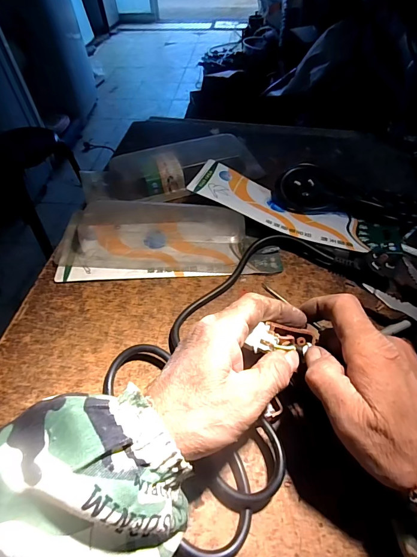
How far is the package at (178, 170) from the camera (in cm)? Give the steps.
Edges: (83, 191), (251, 153)
Physical span ≈ 23.1 cm
Span in the image = sqrt((251 - 83)^2 + (191 - 153)^2) = 172 px
Focal length ≈ 350 px
Distance = focal length * physical span / span in the image = 350 * 23.1 / 172 = 47.0 cm
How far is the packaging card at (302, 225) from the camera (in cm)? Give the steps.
Edges: (194, 176), (390, 249)
Physical span ≈ 24.8 cm
Span in the image = sqrt((390 - 194)^2 + (249 - 176)^2) = 209 px
Distance = focal length * physical span / span in the image = 350 * 24.8 / 209 = 41.5 cm
